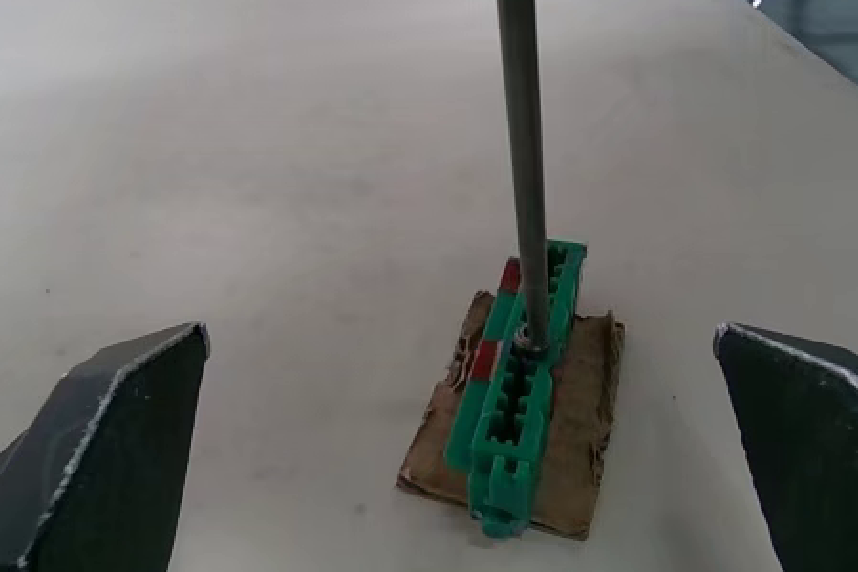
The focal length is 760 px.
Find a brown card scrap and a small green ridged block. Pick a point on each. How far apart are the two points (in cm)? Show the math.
Brown card scrap: pixel (585, 391), depth ≈ 11.3 cm
Small green ridged block: pixel (501, 429), depth ≈ 9.9 cm
Offset across the image ≈ 1.5 cm
Depth offset = 11.3 - 9.9 = 1.4 cm
Straight-line distance = √(offset across the image² + depth offset²) = √(1.5² + 1.4²) = 2.1 cm
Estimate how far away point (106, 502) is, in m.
0.066
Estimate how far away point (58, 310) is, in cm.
14.0
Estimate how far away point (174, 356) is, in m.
0.090
